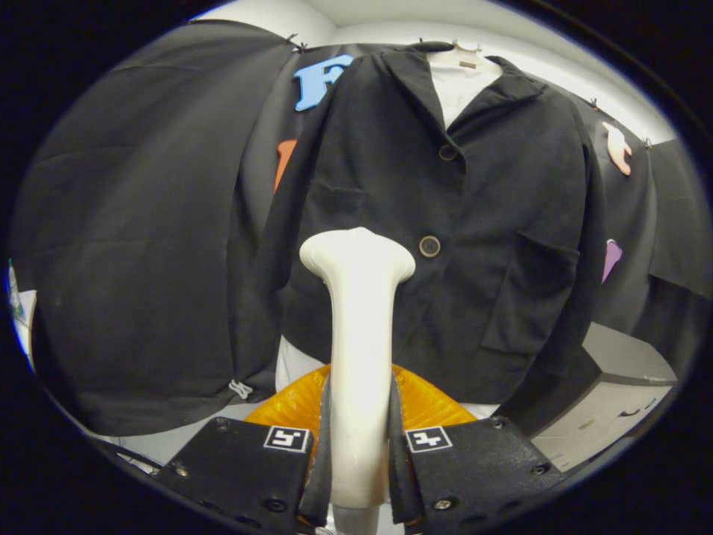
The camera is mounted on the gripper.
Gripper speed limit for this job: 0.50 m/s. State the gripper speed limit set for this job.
The gripper speed limit is 0.50 m/s.
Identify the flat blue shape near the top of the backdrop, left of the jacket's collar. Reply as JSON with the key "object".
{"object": "letter F"}
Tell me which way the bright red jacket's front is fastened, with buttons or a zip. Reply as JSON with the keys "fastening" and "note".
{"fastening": "buttons", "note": "The jacket is black, not bright red."}
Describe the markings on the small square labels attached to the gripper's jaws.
black-and-white marker patterns
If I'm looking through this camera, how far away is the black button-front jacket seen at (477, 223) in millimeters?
231 mm.
